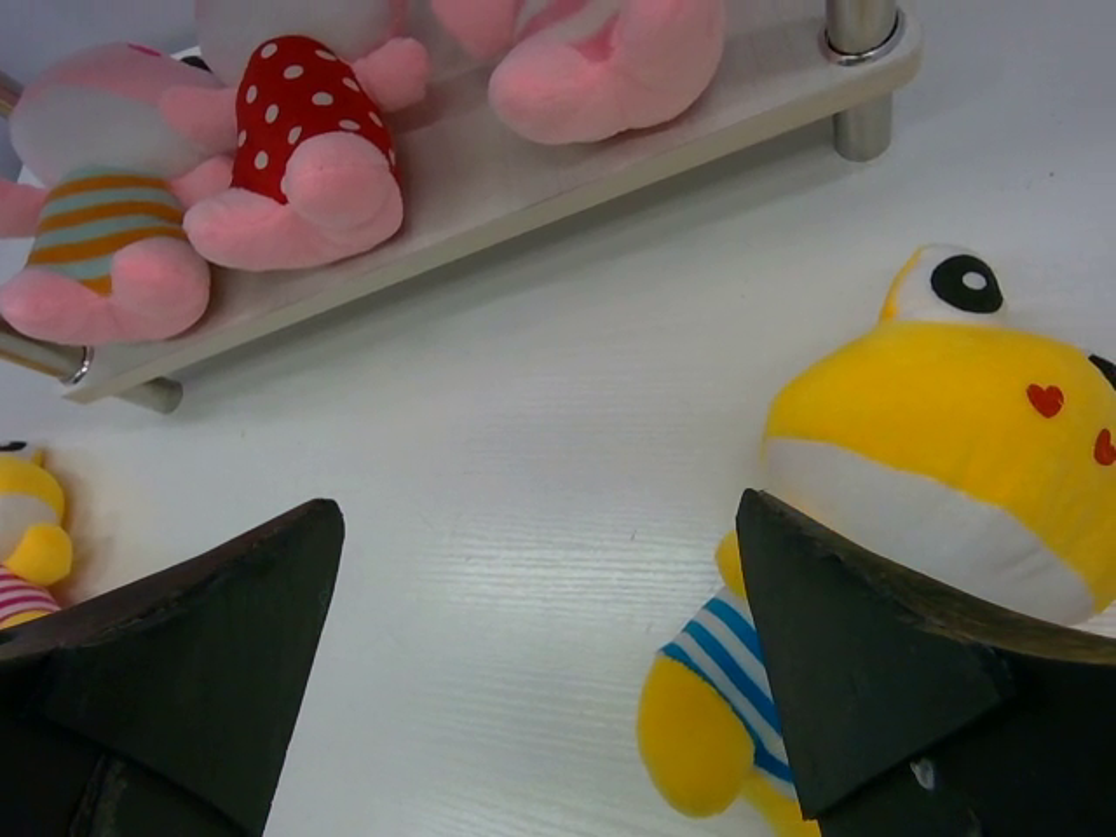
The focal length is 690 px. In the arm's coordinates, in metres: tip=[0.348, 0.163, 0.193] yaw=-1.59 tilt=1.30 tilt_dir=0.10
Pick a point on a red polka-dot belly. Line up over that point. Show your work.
Red polka-dot belly: at (300, 95)
Going straight down, the gripper lands at: (715, 608)
Gap right in the picture ≈ -0.118 m
Gap up in the picture ≈ 0.197 m
Picture right, in the arm's axes = (cos(yaw), sin(yaw)) = (cos(-1.59), sin(-1.59)) = (-0.019, -1.000)
Picture up, in the arm's axes = (-sin(yaw), cos(yaw)) = (1.000, -0.019)
Move = gap right × picture right + gap up × picture up = -0.118 × (-0.019, -1.000) + 0.197 × (1.000, -0.019) = (0.199, 0.114) m
New position = tip + move = (0.348, 0.163) + (0.199, 0.114) = (0.547, 0.277) m
Length of the move = √(0.199² + 0.114²) = 0.229 m
Lined up to begin with (within 0.02 m)? 0.229 ≥ 0.02, so no
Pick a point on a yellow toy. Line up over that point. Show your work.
Yellow toy: at (37, 550)
Going straight down, the gripper lands at: (715, 608)
Gap right in the picture ≈ -0.412 m
Gap up in the picture ≈ 0.056 m
Picture right, in the arm's axes = (cos(yaw), sin(yaw)) = (cos(-1.59), sin(-1.59)) = (-0.019, -1.000)
Picture up, in the arm's axes = (-sin(yaw), cos(yaw)) = (1.000, -0.019)
Move = gap right × picture right + gap up × picture up = -0.412 × (-0.019, -1.000) + 0.056 × (1.000, -0.019) = (0.064, 0.411) m
New position = tip + move = (0.348, 0.163) + (0.064, 0.411) = (0.412, 0.574) m
Length of the move = √(0.064² + 0.411²) = 0.416 m
Lined up to begin with (within 0.02 m)? 0.416 ≥ 0.02, so no
